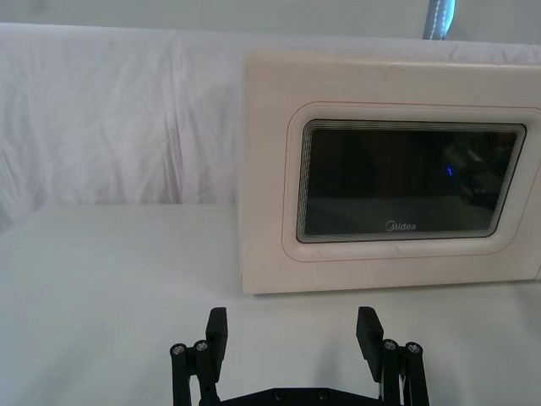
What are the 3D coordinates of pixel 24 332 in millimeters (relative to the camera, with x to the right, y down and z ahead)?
(-244, 127, 325)

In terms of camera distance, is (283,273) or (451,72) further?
(283,273)

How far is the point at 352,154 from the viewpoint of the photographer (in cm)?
31.6

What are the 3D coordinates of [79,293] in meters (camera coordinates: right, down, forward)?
(-0.223, 0.104, 0.383)

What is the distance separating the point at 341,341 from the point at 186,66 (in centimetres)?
52.6

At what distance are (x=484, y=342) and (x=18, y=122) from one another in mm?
785

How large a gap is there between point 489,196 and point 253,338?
0.960ft

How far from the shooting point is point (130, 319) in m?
0.35

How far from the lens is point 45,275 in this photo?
16.27 inches

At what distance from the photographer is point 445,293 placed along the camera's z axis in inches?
15.40

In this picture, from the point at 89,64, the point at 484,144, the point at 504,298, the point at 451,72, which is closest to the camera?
the point at 451,72

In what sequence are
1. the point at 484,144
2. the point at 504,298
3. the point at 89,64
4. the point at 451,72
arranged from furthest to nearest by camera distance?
the point at 89,64, the point at 504,298, the point at 484,144, the point at 451,72

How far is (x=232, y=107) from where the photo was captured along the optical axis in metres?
0.64

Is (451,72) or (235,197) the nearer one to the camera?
(451,72)

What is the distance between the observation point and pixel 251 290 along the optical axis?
0.36 metres

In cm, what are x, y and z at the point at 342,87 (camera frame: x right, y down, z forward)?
(6.0, -9.9, 28.4)

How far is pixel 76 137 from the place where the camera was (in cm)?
62.9

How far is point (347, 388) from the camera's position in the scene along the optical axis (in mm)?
276

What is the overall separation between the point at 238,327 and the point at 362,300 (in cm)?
14.2

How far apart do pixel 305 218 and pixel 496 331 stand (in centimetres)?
22.7

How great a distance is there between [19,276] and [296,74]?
408mm

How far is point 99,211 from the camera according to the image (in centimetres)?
59.1
